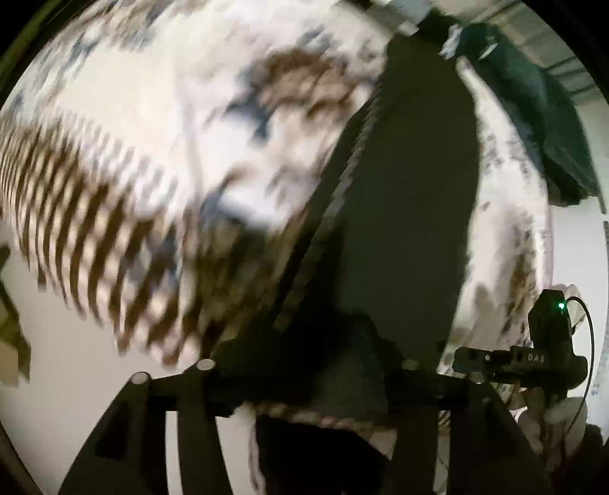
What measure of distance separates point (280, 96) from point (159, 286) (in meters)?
0.234

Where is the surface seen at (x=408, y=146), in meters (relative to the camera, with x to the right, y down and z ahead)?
(0.127, -0.137, 0.240)

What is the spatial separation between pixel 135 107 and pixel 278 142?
0.172 m

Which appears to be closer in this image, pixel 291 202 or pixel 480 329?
pixel 291 202

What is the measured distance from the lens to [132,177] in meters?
0.163

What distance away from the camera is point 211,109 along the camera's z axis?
0.189 m

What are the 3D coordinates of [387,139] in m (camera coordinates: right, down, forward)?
(0.097, -0.139, 0.233)

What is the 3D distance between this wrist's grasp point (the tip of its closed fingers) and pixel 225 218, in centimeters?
11.7

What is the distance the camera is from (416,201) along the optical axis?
239 millimetres

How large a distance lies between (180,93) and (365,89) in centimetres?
24.0

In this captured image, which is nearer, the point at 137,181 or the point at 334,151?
the point at 137,181

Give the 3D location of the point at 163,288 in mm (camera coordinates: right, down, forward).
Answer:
(-124, 26, 176)

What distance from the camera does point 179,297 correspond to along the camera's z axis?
181 mm

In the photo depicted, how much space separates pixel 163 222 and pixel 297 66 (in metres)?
0.251

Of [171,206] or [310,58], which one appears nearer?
[171,206]

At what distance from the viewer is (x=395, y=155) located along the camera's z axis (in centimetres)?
23.5

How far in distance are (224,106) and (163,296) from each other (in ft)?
0.650

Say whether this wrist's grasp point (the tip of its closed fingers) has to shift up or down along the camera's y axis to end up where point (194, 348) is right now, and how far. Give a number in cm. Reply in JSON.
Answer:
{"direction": "down", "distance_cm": 4.7}

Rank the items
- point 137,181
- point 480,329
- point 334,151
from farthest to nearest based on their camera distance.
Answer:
point 480,329 > point 334,151 > point 137,181

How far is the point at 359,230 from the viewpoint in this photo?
0.712 ft

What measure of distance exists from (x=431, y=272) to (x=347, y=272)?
0.113m

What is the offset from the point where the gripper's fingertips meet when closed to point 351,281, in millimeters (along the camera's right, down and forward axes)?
(43, -13, 81)

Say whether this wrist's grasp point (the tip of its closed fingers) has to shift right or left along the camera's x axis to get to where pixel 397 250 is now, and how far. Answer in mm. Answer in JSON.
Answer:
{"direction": "right", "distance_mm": 97}

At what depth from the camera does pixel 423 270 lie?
0.786 feet

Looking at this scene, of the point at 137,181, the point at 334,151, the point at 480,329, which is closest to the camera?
the point at 137,181

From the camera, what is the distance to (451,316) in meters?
0.255

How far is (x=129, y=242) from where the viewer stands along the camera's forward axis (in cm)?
16.7
